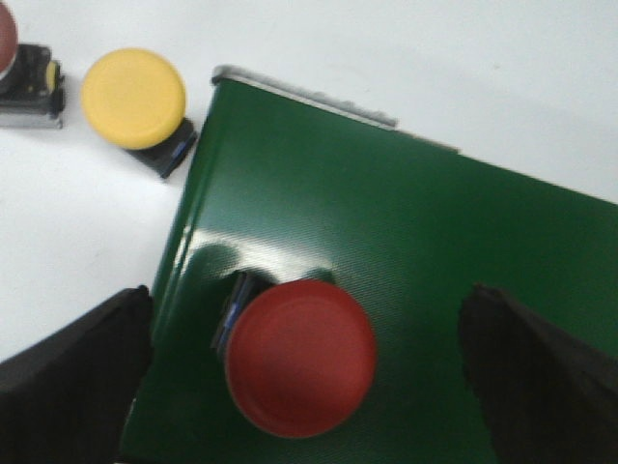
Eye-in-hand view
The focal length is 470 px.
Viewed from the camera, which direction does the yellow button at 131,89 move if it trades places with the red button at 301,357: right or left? Right
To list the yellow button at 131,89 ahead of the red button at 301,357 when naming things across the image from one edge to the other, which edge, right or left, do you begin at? Left
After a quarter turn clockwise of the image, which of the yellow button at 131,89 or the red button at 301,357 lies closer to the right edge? The yellow button
